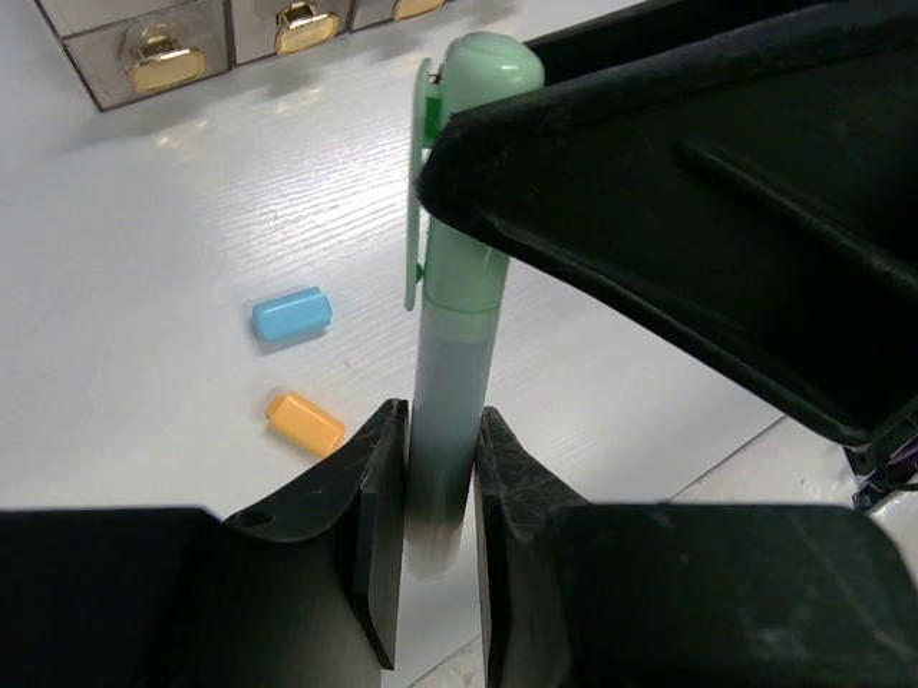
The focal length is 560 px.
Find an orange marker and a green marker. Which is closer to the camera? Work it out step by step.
Orange marker: pixel (294, 416), depth: about 31.1 cm
Green marker: pixel (489, 68), depth: about 7.6 cm
Compare the depths: 7.6 < 31.1
Closer: green marker
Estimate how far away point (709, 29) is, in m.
0.093
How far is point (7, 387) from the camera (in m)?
0.282
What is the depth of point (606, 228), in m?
0.080
